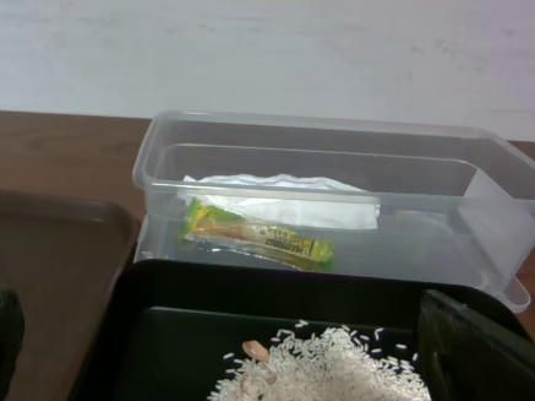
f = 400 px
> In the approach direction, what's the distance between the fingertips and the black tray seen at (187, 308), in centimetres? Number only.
16.4
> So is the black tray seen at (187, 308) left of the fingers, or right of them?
left
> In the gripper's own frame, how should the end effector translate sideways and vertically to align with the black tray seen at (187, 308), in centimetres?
2.0 to the left / 14.6 down
